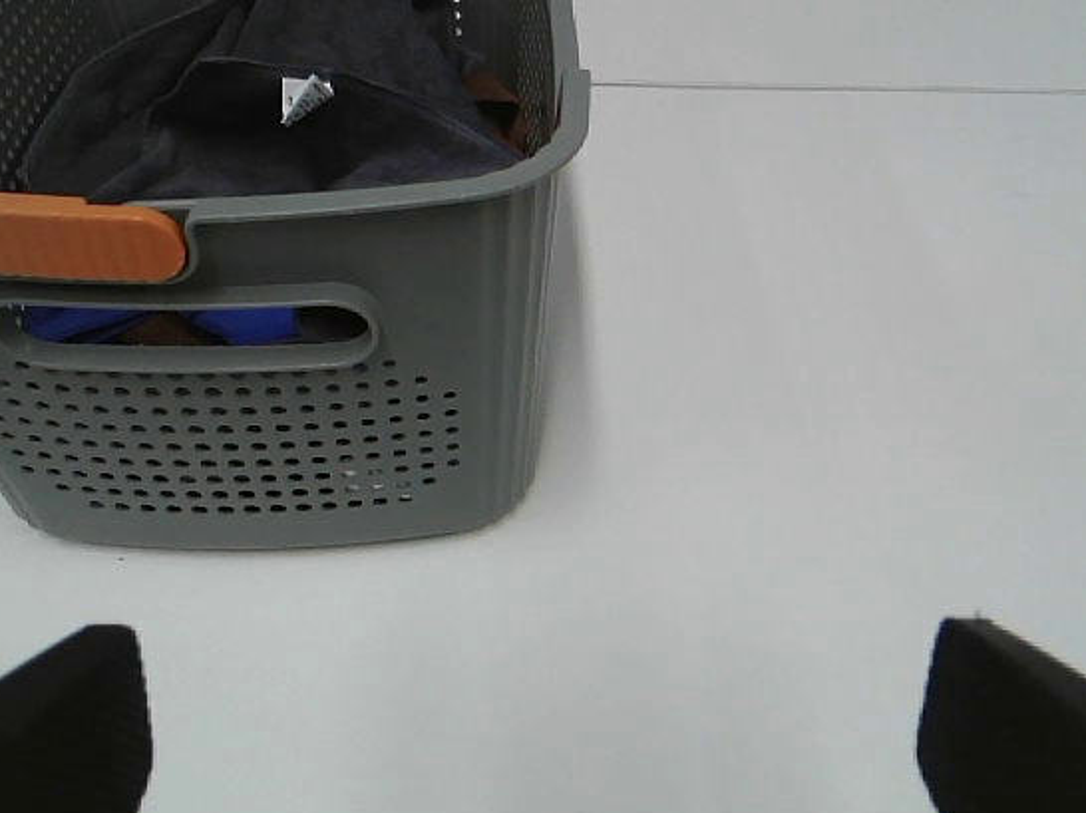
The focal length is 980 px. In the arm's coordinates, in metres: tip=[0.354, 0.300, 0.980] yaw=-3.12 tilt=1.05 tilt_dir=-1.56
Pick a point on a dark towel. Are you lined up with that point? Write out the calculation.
Dark towel: pixel (305, 140)
Spot straight below the gripper: below the image
Offset right in the image ≈ -0.104 m
Offset up in the image ≈ 0.361 m
Image right, in the arm's axes = (cos(yaw), sin(yaw)) = (cos(-3.12), sin(-3.12)) = (-1.000, -0.022)
Image up, in the arm's axes = (-sin(yaw), cos(yaw)) = (0.022, -1.000)
Move = offset right × image right + offset up × image up = -0.104 × (-1.000, -0.022) + 0.361 × (0.022, -1.000) = (0.112, -0.359) m
Goal = tip + move = (0.354, 0.300) + (0.112, -0.359) = (0.466, -0.059) m
Length of the move = √(0.112² + (-0.359)²) = 0.376 m
Lined up (within 0.02 m)? 0.376 ≥ 0.02, so no
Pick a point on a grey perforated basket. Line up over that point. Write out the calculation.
Grey perforated basket: pixel (285, 426)
Spot straight below the gripper: below the image
Offset right in the image ≈ -0.087 m
Offset up in the image ≈ 0.184 m
Image right, in the arm's axes = (cos(yaw), sin(yaw)) = (cos(-3.12), sin(-3.12)) = (-1.000, -0.022)
Image up, in the arm's axes = (-sin(yaw), cos(yaw)) = (0.022, -1.000)
Move = offset right × image right + offset up × image up = -0.087 × (-1.000, -0.022) + 0.184 × (0.022, -1.000) = (0.091, -0.182) m
Goal = tip + move = (0.354, 0.300) + (0.091, -0.182) = (0.445, 0.118) m
Length of the move = √(0.091² + (-0.182)²) = 0.203 m
Lined up already (within 0.02 m)? 0.203 ≥ 0.02, so no
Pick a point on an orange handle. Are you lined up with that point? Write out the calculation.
Orange handle: pixel (44, 237)
Spot straight below the gripper: below the image
Offset right in the image ≈ -0.135 m
Offset up in the image ≈ 0.168 m
Image right, in the arm's axes = (cos(yaw), sin(yaw)) = (cos(-3.12), sin(-3.12)) = (-1.000, -0.022)
Image up, in the arm's axes = (-sin(yaw), cos(yaw)) = (0.022, -1.000)
Move = offset right × image right + offset up × image up = -0.135 × (-1.000, -0.022) + 0.168 × (0.022, -1.000) = (0.139, -0.165) m
Goal = tip + move = (0.354, 0.300) + (0.139, -0.165) = (0.493, 0.135) m
Length of the move = √(0.139² + (-0.165)²) = 0.216 m
Lined up (within 0.02 m)? 0.216 ≥ 0.02, so no
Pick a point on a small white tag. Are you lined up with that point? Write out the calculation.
Small white tag: pixel (305, 96)
Spot straight below the gripper: below the image
Offset right in the image ≈ -0.097 m
Offset up in the image ≈ 0.344 m
Image right, in the arm's axes = (cos(yaw), sin(yaw)) = (cos(-3.12), sin(-3.12)) = (-1.000, -0.022)
Image up, in the arm's axes = (-sin(yaw), cos(yaw)) = (0.022, -1.000)
Move = offset right × image right + offset up × image up = -0.097 × (-1.000, -0.022) + 0.344 × (0.022, -1.000) = (0.105, -0.342) m
Goal = tip + move = (0.354, 0.300) + (0.105, -0.342) = (0.459, -0.042) m
Length of the move = √(0.105² + (-0.342)²) = 0.358 m
Lined up (within 0.02 m)? 0.358 ≥ 0.02, so no
